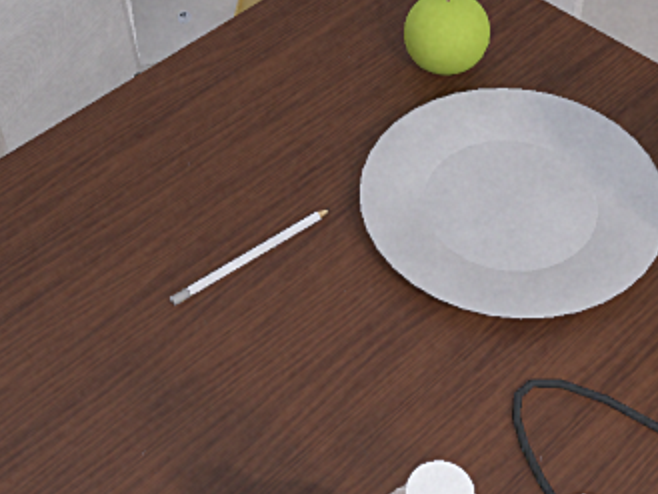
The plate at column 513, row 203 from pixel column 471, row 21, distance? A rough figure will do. about 0.16m
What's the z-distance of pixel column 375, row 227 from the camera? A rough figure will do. about 0.78m
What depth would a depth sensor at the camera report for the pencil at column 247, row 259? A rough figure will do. about 0.78m
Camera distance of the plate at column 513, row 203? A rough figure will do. about 0.80m
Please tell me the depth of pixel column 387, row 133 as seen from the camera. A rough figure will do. about 0.84m
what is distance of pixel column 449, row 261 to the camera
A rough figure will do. about 0.76m
